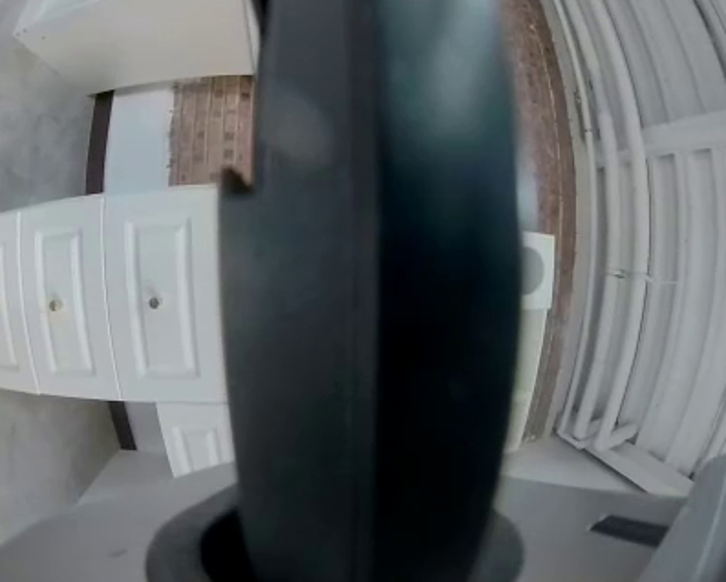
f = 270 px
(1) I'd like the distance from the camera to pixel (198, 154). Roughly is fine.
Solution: 90 cm.
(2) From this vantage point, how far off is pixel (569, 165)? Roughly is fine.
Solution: 143 cm.
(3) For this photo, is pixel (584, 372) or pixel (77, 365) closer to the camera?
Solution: Pixel (77, 365).
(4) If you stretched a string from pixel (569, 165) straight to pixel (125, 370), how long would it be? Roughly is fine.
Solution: 217 cm.
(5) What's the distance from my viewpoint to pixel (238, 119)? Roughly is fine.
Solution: 93 cm.
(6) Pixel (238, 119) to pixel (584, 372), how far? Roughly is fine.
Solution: 214 cm.
